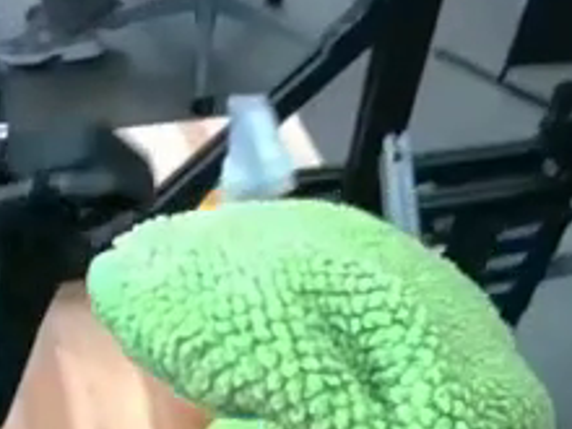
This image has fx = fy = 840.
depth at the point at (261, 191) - 0.48 m
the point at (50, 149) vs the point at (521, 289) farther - the point at (521, 289)
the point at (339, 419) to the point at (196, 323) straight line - 0.02 m
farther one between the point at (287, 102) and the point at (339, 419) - the point at (287, 102)
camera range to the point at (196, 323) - 0.09 m
